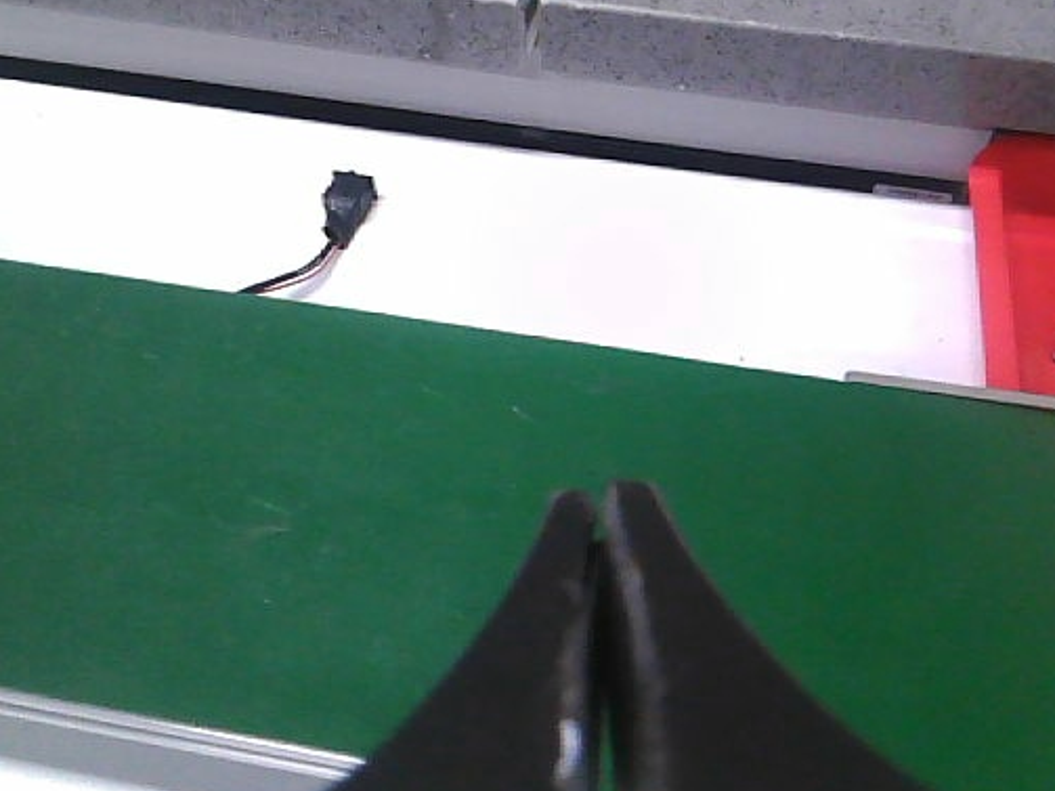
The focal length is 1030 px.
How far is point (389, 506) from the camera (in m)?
0.32
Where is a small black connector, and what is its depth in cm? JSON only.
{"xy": [351, 196], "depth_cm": 49.7}
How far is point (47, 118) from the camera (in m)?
0.55
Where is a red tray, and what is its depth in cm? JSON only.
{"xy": [1053, 200], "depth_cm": 49.6}
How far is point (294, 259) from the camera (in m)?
0.49
